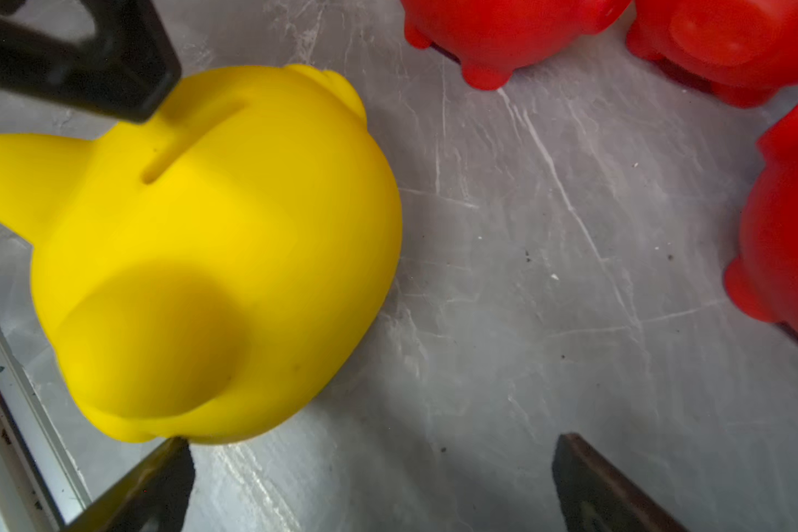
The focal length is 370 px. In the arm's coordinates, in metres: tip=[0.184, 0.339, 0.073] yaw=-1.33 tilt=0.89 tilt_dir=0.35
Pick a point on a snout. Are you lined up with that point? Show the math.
Snout: at (741, 10)
Spot straight below the gripper: (394, 444)
Offset right in the picture ≈ 0.135 m
Offset up in the picture ≈ 0.137 m
Picture right, in the arm's axes = (cos(yaw), sin(yaw)) = (cos(-1.33), sin(-1.33)) = (0.238, -0.971)
Picture up, in the arm's axes = (-sin(yaw), cos(yaw)) = (0.971, 0.238)
Move = offset right × picture right + offset up × picture up = 0.135 × (0.238, -0.971) + 0.137 × (0.971, 0.238) = (0.165, -0.098) m
Goal = tip + move = (0.184, 0.339) + (0.165, -0.098) = (0.349, 0.241) m
Length of the move = √(0.165² + (-0.098)²) = 0.192 m
Lined up (within 0.02 m)? 0.192 ≥ 0.02, so no
